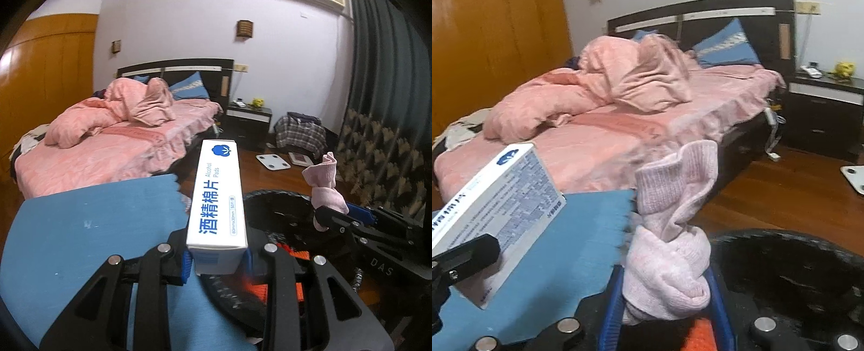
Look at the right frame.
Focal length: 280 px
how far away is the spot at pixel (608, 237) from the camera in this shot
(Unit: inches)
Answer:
About 16.4 in from the camera.
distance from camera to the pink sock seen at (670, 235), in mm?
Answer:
Roughly 115 mm from the viewpoint.
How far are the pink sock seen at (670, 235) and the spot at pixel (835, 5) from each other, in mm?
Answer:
I'd say 2044 mm.
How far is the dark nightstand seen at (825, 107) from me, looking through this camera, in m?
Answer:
It's roughly 1.367 m from the lens.
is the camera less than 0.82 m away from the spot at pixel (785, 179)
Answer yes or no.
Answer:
no
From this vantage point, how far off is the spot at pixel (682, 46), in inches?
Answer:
87.7 in or so.
